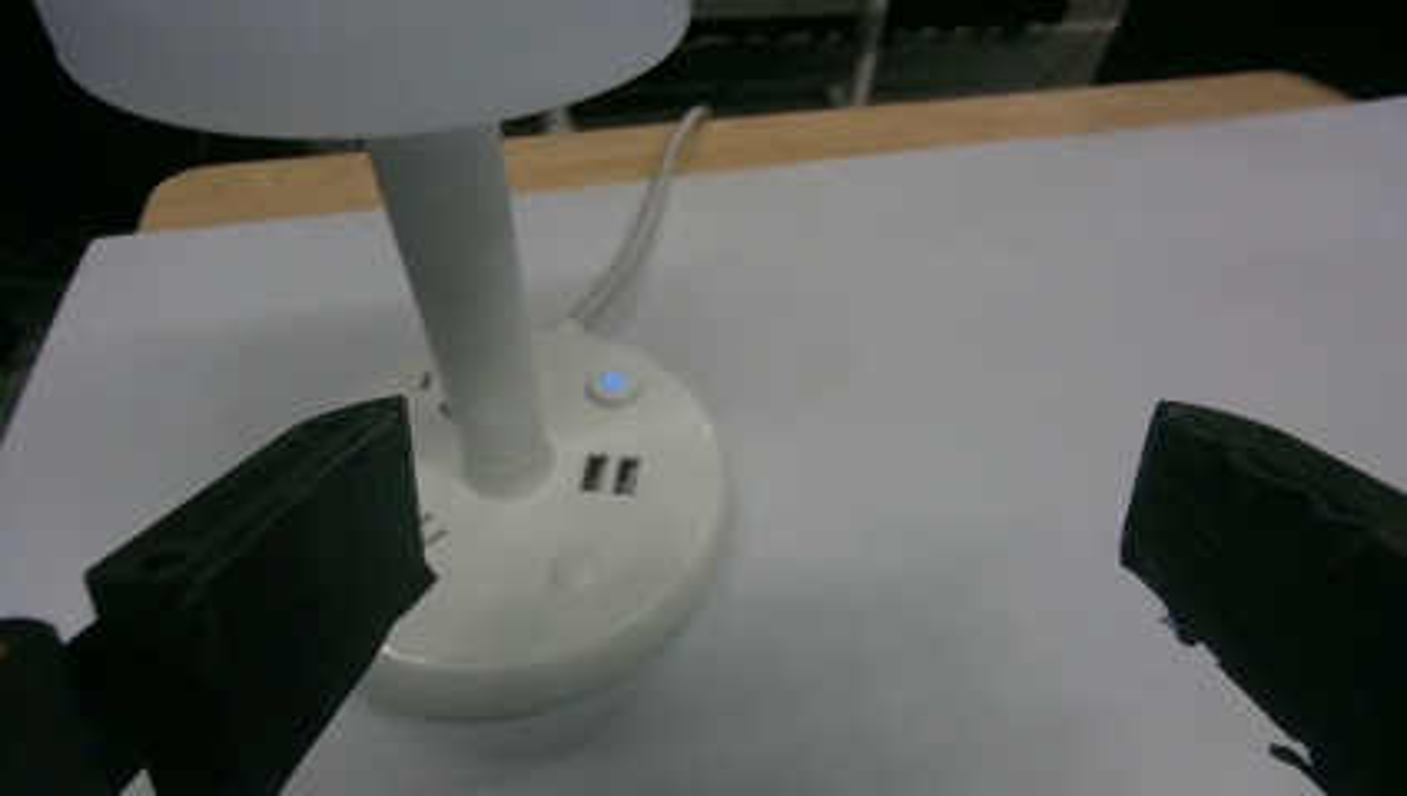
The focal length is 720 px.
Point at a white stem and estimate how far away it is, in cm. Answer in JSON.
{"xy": [443, 174], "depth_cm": 12.4}
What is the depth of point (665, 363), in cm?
26.7
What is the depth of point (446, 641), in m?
0.159
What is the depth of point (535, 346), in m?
0.225
